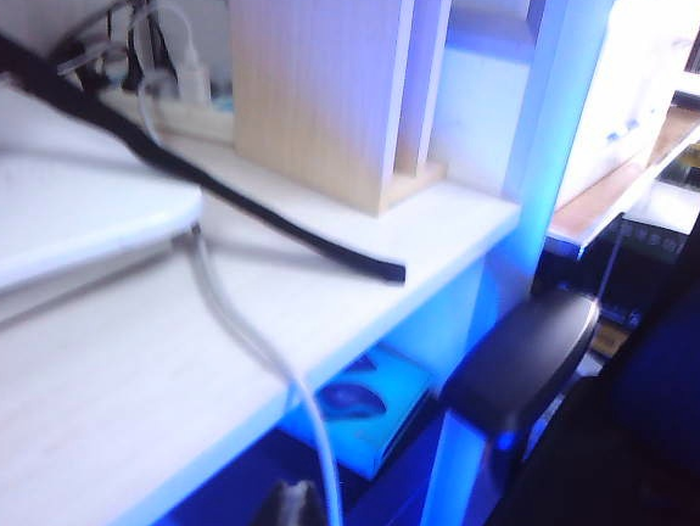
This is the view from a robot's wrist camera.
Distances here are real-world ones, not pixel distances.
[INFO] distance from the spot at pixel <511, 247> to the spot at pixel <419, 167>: 13 centimetres
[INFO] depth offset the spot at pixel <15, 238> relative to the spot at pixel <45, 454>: 6 centimetres
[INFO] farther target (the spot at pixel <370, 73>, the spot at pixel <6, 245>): the spot at pixel <370, 73>
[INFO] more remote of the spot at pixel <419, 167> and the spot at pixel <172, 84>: the spot at pixel <172, 84>
